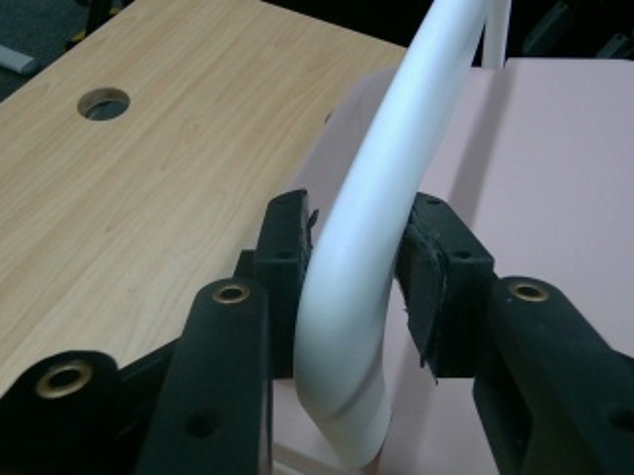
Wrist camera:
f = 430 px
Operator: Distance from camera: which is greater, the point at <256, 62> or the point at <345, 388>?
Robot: Farther: the point at <256, 62>
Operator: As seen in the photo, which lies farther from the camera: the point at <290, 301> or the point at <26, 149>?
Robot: The point at <26, 149>, it's more distant.
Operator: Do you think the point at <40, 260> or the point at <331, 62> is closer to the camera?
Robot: Closer: the point at <40, 260>
